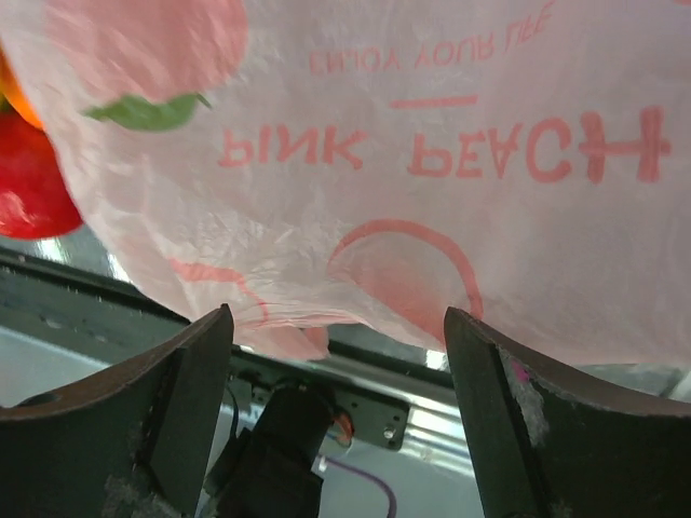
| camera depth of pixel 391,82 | 0.18 meters |
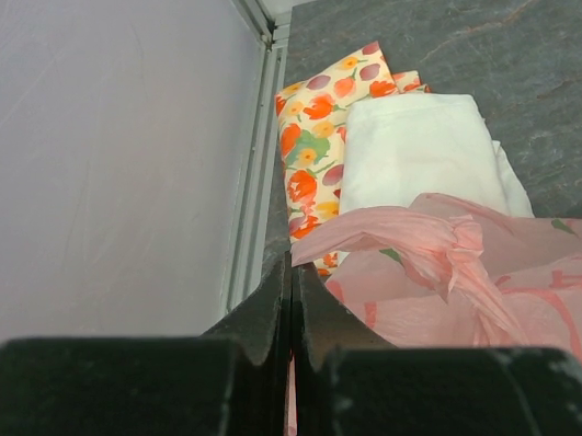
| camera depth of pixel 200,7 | 0.56 meters |
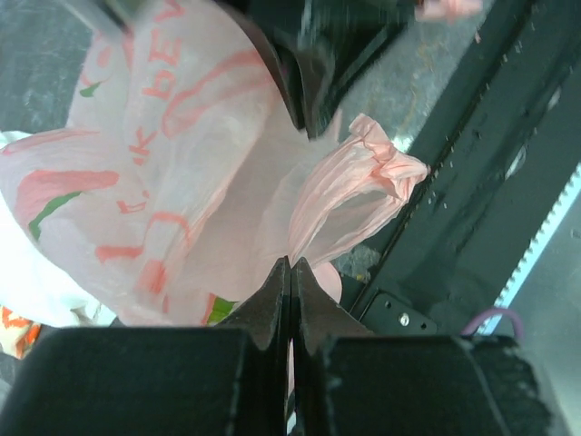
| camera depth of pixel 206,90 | 0.17 meters |
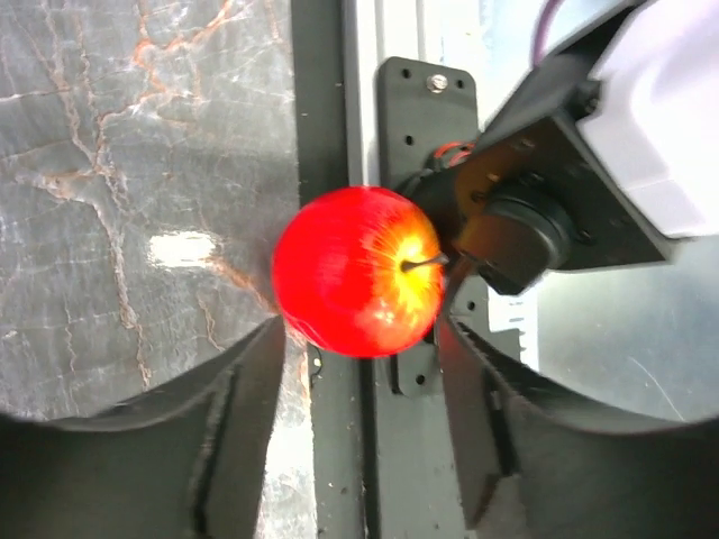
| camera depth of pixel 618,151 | 0.12 meters |
